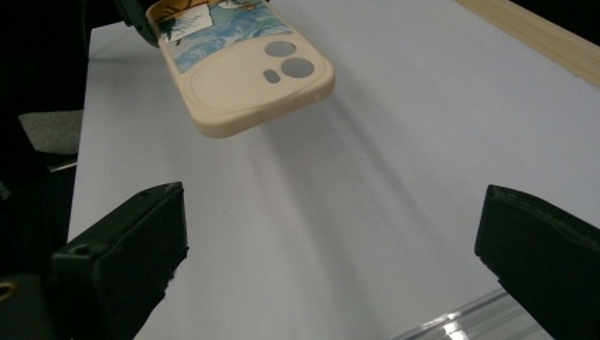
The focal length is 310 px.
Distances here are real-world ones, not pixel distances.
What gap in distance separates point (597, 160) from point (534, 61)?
0.13 metres

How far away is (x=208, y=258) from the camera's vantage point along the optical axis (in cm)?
23.5

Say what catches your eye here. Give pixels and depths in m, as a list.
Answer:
- case (248, 78): 0.156 m

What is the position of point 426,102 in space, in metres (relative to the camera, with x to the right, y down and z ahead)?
(0.126, -0.066, 0.304)

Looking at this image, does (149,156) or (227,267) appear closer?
(227,267)

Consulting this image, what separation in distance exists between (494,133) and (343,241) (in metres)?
0.17

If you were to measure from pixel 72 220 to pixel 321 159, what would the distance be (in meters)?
0.23

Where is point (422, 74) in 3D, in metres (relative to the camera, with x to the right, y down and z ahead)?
(0.132, -0.102, 0.330)

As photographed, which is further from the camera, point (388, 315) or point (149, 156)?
point (149, 156)

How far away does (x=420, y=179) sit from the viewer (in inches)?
9.95

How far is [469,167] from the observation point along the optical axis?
253 millimetres

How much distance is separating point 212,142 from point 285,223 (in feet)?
0.40

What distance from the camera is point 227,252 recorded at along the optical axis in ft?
0.77

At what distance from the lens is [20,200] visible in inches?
13.96

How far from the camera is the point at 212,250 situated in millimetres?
239

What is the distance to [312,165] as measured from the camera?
0.28 metres

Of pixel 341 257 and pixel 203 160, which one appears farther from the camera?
pixel 203 160

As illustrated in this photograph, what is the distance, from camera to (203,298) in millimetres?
218
